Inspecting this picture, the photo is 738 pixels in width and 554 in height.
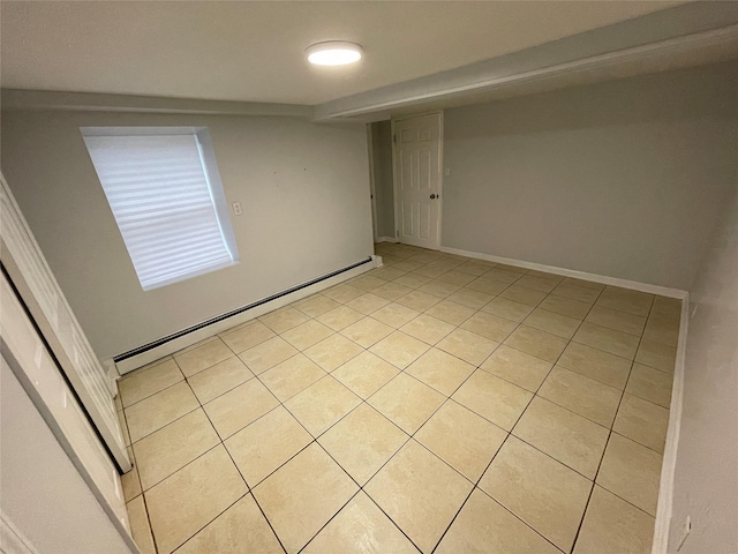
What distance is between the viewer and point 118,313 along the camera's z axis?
7.63 feet

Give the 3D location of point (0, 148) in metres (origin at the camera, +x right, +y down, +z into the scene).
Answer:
(-2.21, -0.77, 1.73)

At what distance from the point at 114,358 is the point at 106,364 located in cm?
7

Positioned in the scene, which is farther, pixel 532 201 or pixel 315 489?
pixel 532 201

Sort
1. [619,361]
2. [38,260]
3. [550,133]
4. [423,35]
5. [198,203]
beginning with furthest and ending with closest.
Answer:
[550,133]
[198,203]
[619,361]
[38,260]
[423,35]

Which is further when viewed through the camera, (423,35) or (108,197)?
(108,197)

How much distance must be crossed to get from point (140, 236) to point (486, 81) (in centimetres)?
287

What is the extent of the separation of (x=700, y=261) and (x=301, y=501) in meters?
3.88

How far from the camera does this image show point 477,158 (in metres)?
3.91

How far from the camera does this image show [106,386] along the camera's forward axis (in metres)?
2.06

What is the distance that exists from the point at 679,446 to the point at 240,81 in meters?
3.15

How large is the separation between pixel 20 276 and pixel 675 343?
408 centimetres

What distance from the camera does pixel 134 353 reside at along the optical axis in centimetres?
242

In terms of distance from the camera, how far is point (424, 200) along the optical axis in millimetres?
4711

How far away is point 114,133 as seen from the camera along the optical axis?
7.22 ft

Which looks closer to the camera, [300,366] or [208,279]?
[300,366]

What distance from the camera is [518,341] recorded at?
2480mm

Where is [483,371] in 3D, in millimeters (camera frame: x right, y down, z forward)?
(867, 710, 2178)

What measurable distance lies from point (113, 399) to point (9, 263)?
4.53 ft

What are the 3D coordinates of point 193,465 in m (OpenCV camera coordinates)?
(-0.99, 1.06, 1.62)

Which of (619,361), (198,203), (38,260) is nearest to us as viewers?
(38,260)

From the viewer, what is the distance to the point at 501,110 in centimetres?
354

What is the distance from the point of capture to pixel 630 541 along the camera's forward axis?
1.21 m
